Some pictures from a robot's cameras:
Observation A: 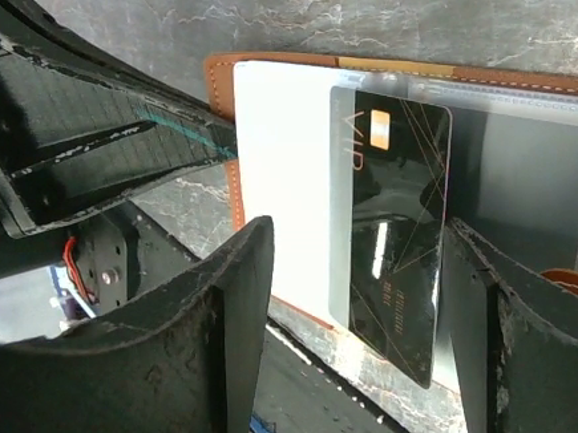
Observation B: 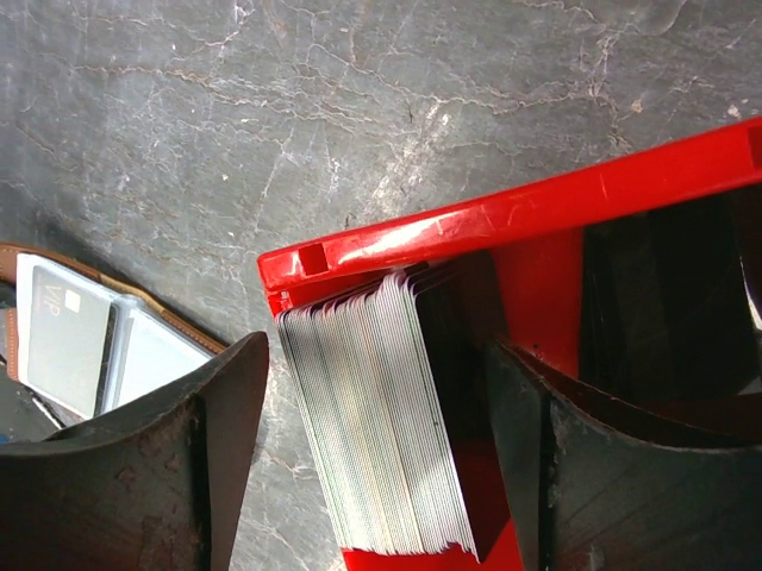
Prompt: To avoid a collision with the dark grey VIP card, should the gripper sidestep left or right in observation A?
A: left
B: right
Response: A: left

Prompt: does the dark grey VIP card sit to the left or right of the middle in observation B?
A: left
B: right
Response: A: left

